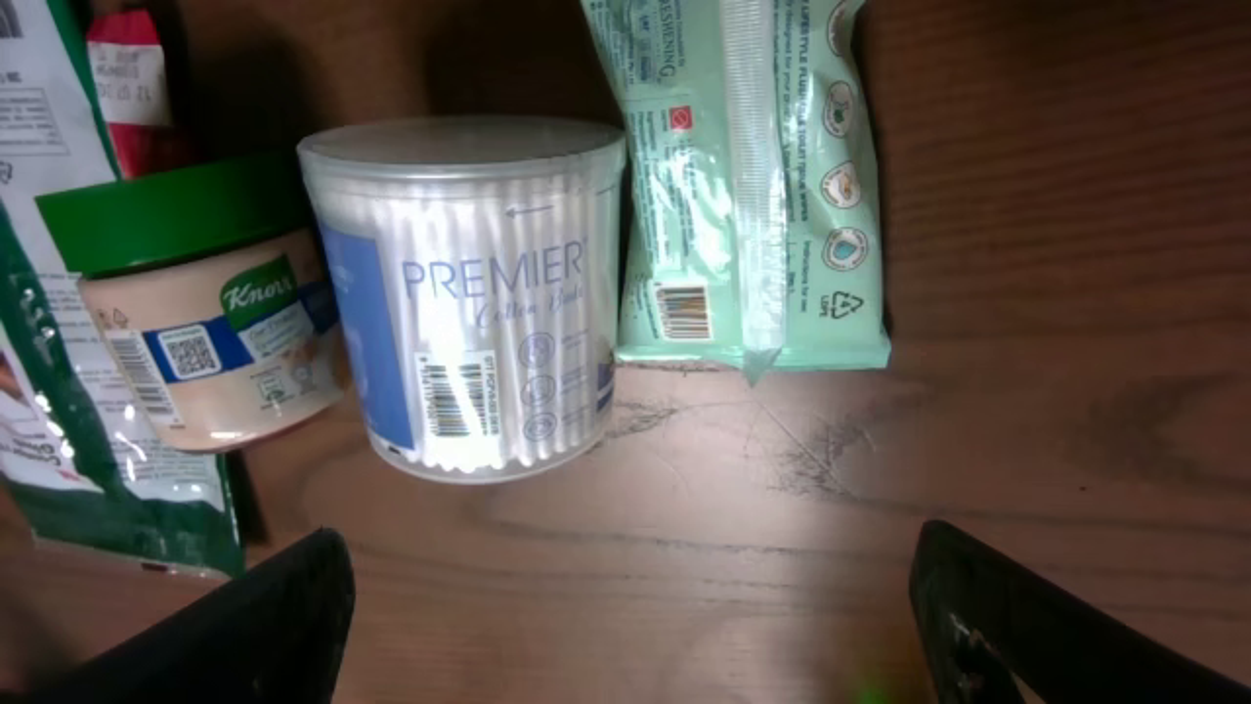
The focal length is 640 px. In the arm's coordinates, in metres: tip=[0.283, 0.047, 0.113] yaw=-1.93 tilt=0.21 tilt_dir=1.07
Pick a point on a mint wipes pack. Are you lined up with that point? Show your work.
Mint wipes pack: pixel (735, 284)
Spot straight below the gripper: (693, 330)
Gap right in the picture ≈ 0.011 m
Gap up in the picture ≈ 0.017 m
Picture right, in the arm's axes = (cos(yaw), sin(yaw)) = (cos(-1.93), sin(-1.93)) = (-0.352, -0.936)
Picture up, in the arm's axes = (-sin(yaw), cos(yaw)) = (0.936, -0.352)
Move = gap right * picture right + gap up * picture up = 0.011 * (-0.352, -0.936) + 0.017 * (0.936, -0.352) = (0.012, -0.016) m
Target = tip + move = (0.283, 0.047) + (0.012, -0.016) = (0.295, 0.031) m
Distance to move = sqrt(0.012^2 + (-0.016)^2) = 0.02000 m
Lined up (within 0.02 m)? 0.02000 >= 0.02, so no
